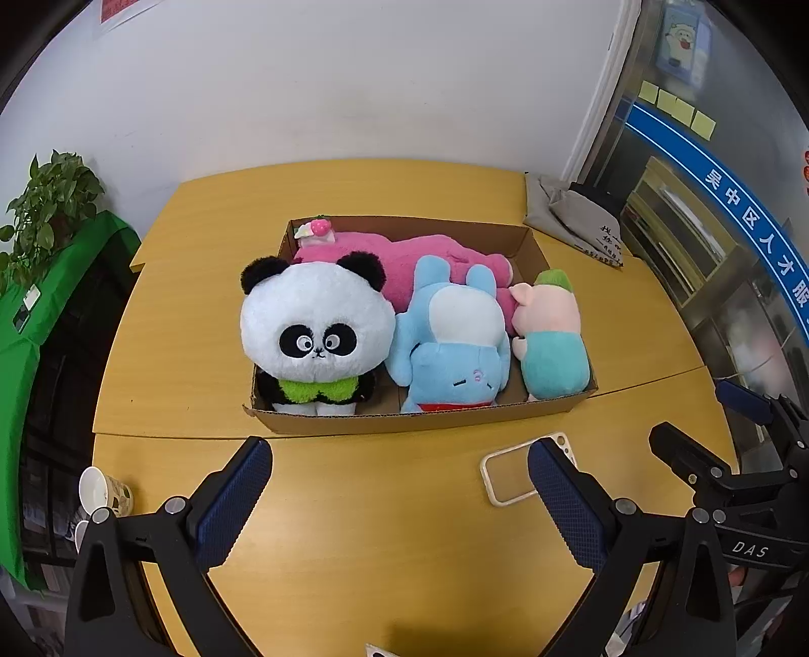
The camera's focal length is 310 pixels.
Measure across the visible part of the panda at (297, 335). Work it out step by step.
Real size ≈ 16.1 cm
Edge pixels: (241, 339), (394, 330)
Apparent size = √((394 - 241)² + (339 - 330)²) = 153 px
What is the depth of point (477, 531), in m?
0.335
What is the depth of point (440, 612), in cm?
27.4
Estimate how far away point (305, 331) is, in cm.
28.1
